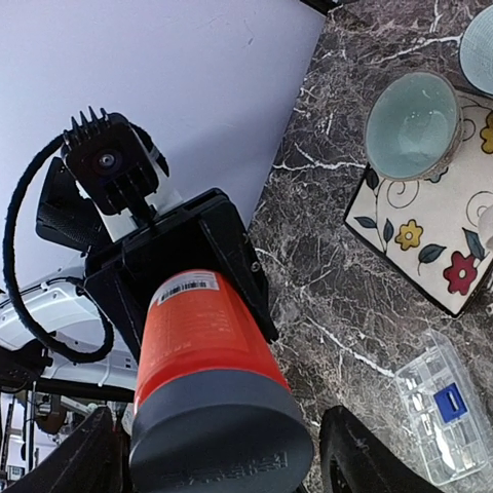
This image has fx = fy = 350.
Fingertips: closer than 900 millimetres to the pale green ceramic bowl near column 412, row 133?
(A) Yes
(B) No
A
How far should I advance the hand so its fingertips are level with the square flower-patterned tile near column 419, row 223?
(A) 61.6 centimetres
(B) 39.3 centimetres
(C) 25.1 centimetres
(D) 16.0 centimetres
C
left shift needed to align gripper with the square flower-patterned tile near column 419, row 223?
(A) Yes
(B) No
B
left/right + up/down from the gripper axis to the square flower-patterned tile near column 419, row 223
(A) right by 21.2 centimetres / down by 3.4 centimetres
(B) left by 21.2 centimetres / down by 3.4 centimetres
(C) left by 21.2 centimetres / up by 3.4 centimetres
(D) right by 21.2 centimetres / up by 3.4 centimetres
A
